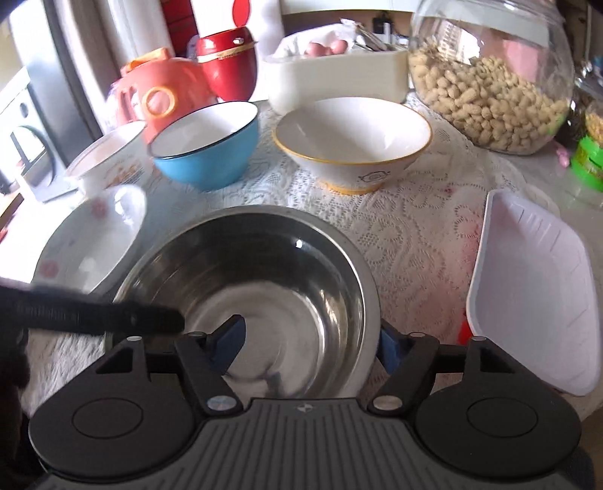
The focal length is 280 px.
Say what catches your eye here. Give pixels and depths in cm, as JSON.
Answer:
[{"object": "steel bowl", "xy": [264, 279], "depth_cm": 18.5}, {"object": "white tray", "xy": [528, 290], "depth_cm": 17.7}, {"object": "floral white plate", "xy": [87, 241], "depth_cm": 28.7}, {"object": "printed white bowl", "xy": [109, 162], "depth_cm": 27.6}, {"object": "white tub", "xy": [335, 75], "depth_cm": 36.0}, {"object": "blue bowl", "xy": [211, 147], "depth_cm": 24.6}]

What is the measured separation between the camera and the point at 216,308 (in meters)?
0.181

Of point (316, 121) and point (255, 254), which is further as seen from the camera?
point (316, 121)

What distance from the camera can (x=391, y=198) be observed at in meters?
0.270

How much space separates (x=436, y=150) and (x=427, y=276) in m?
0.183

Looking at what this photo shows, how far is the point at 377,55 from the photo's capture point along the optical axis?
0.337 metres

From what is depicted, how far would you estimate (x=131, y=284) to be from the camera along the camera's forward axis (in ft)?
0.503

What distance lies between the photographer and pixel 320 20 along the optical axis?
1.219 metres

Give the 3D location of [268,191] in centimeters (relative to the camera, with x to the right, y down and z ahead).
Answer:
(-4.0, -6.8, 30.0)

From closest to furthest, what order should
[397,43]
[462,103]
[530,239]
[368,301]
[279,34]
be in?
[368,301]
[530,239]
[462,103]
[279,34]
[397,43]

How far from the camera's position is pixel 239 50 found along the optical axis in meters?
0.922

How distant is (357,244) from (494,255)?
125mm

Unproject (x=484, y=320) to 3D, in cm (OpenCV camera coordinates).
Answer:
(13.3, 4.9, 17.4)

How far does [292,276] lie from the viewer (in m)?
0.175

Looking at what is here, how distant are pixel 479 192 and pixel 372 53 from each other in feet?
0.870

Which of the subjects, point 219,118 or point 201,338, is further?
point 219,118

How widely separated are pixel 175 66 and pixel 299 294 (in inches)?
17.42

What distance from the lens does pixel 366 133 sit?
29.8 centimetres
